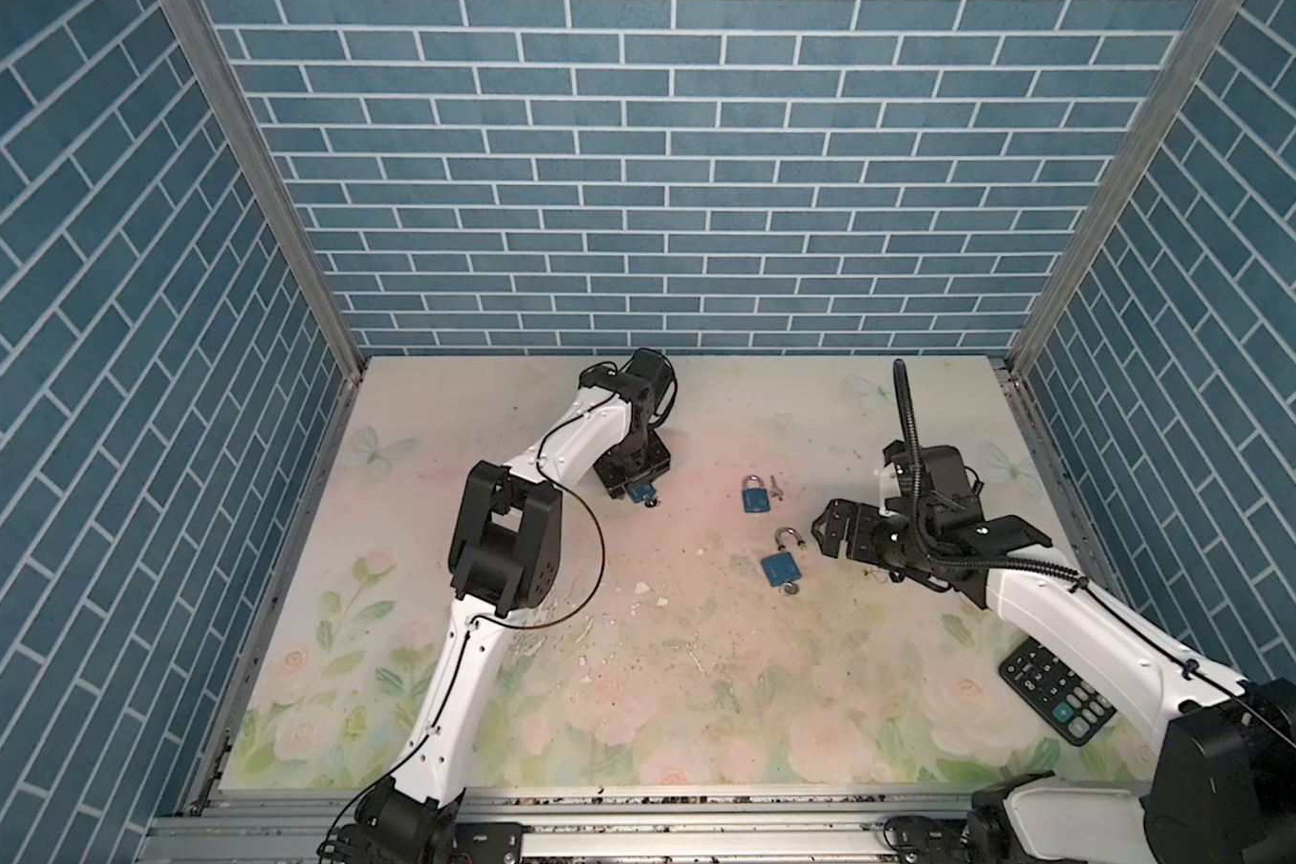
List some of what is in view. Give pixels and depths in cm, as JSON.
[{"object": "right blue padlock", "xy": [781, 568], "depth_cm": 97.3}]
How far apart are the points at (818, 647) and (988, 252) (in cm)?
66.9
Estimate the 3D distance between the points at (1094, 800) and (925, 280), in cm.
80.3
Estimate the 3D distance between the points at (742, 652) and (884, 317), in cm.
62.6
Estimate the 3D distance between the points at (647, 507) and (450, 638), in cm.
42.2
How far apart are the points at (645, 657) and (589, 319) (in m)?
0.577
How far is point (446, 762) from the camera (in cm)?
65.5
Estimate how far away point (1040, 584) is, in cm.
56.0
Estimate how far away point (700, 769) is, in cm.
81.6
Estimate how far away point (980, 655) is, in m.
0.907
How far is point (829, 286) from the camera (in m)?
1.144
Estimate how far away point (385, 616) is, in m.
0.940
